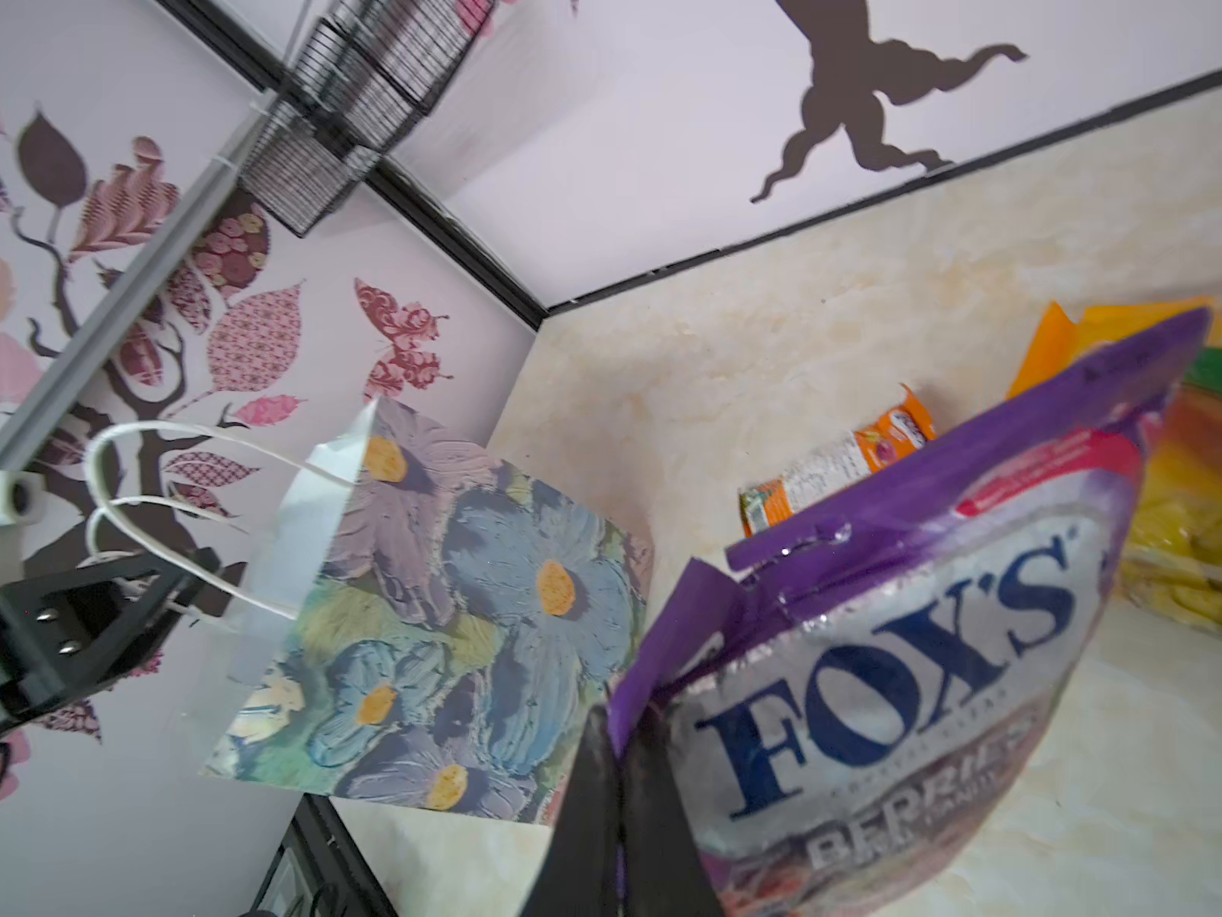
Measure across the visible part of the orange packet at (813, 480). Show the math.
Physical size ~ 14.7 cm
Opposite edges: (743, 526), (925, 408)
Size in the image = sqrt((925 - 743)**2 + (526 - 408)**2) = 217 px
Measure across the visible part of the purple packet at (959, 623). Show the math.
Physical size ~ 6.0 cm
Opposite edges: (881, 471), (1028, 756)
Size in the image = sqrt((1028 - 881)**2 + (756 - 471)**2) = 321 px
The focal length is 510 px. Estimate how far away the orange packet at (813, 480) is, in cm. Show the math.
Distance from the camera = focal length * physical size / size in the image = 510 * 14.7 / 217 = 34.5 cm
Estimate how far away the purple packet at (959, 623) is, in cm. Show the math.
Distance from the camera = focal length * physical size / size in the image = 510 * 6.0 / 321 = 9.5 cm
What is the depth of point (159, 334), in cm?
59.9
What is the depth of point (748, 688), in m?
0.09
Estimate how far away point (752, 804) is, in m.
0.09
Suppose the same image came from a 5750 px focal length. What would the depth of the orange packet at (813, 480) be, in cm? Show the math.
Distance from the camera = focal length * physical size / size in the image = 5750 * 14.7 / 217 = 389.5 cm
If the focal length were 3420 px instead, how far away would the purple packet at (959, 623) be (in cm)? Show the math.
Distance from the camera = focal length * physical size / size in the image = 3420 * 6.0 / 321 = 63.9 cm
